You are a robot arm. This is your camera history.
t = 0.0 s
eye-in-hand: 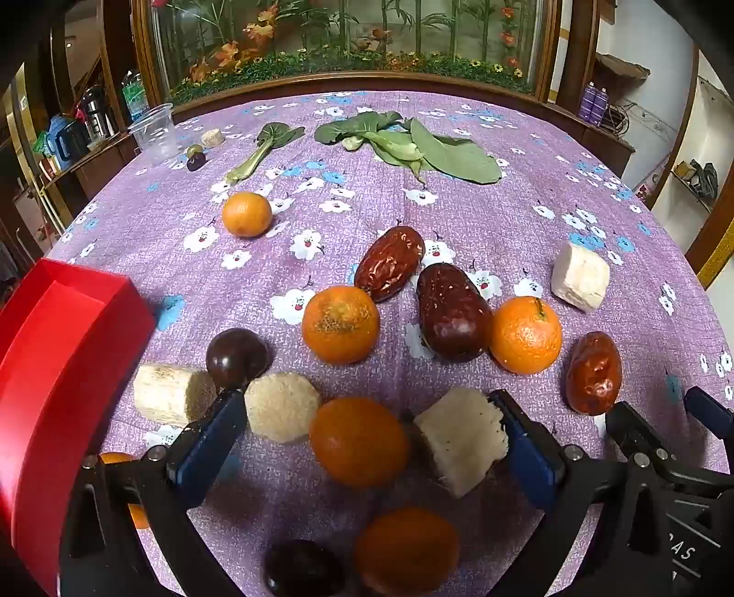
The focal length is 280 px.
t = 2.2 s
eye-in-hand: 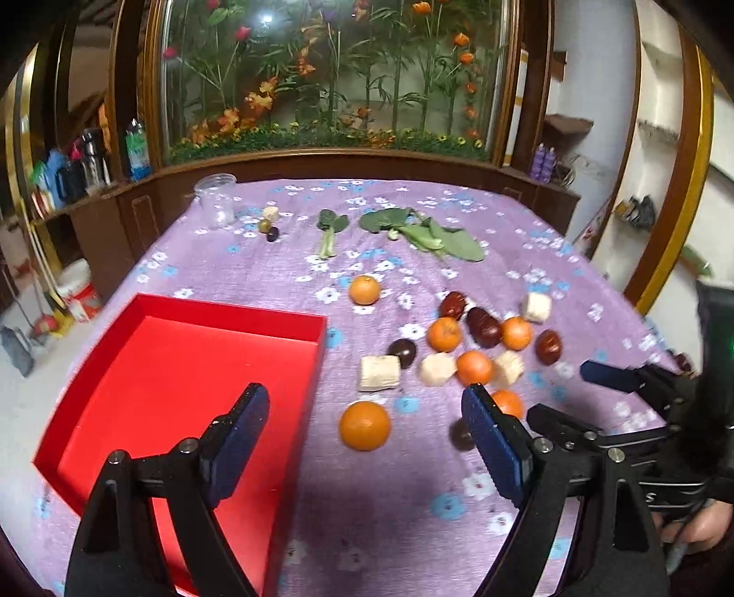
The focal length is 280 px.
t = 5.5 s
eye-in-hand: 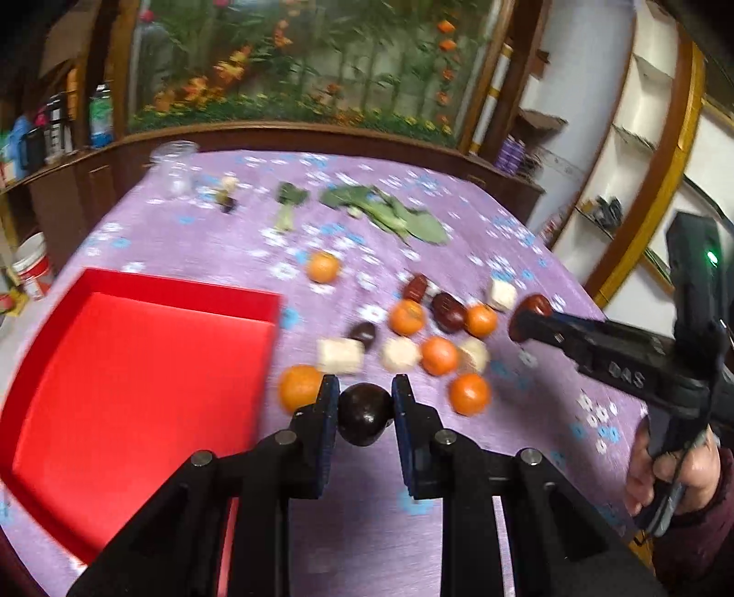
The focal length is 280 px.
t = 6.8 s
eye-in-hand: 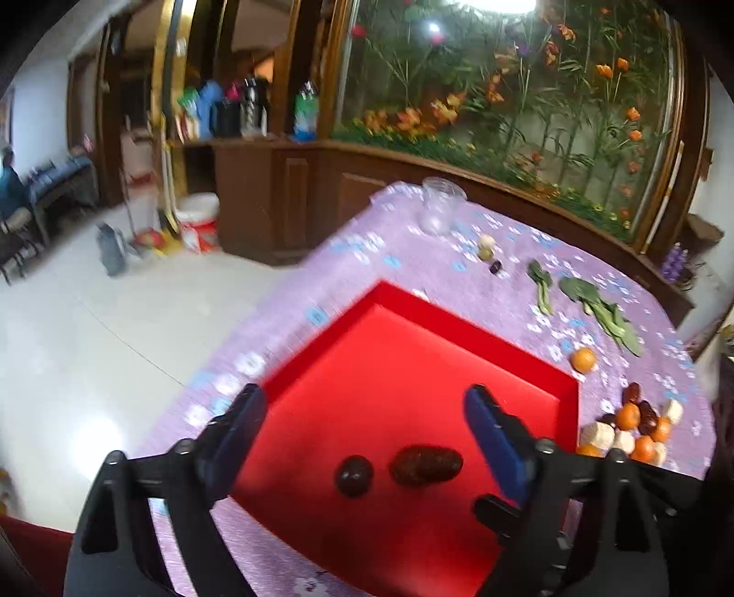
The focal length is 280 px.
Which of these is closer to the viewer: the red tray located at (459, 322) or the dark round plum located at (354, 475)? dark round plum
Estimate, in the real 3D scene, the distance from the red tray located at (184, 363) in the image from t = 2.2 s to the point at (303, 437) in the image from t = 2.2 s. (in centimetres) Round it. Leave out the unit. 14
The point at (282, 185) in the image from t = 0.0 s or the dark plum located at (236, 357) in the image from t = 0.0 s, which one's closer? dark plum located at (236, 357) in the image from t = 0.0 s
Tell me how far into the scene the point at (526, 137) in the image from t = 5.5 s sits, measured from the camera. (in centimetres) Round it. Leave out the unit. 128
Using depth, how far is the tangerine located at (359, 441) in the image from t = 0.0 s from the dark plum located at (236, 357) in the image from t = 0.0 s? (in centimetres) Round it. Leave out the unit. 6
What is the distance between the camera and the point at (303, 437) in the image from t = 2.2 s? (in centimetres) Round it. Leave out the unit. 18
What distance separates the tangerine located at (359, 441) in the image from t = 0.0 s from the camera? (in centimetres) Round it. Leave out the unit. 8
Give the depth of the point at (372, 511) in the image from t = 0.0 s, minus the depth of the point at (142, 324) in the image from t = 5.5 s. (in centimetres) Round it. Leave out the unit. -11
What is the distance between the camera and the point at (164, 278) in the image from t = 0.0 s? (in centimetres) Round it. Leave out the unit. 16
